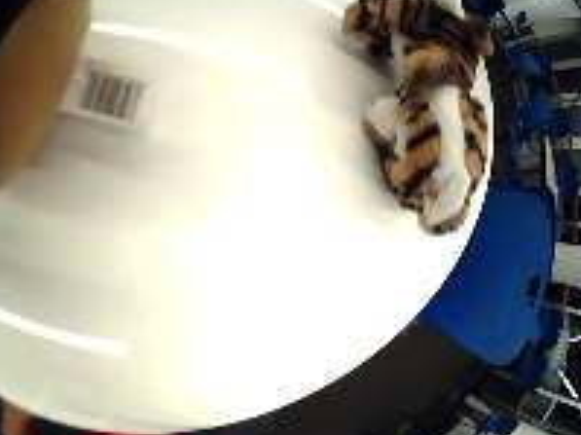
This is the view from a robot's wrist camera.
Between pixel (381, 141) and pixel (170, 77), what's the distance? Answer in millimeters. 137 millimetres.
What distance separates pixel (91, 357) from pixel (305, 170)? Answer in millimeters. 174 millimetres.
Estimate depth: pixel (170, 77). Answer in millimeters. 99 millimetres.
does the camera sit more than 300 millimetres from pixel (284, 132)
Write 1 for yes and 0 for no. 0
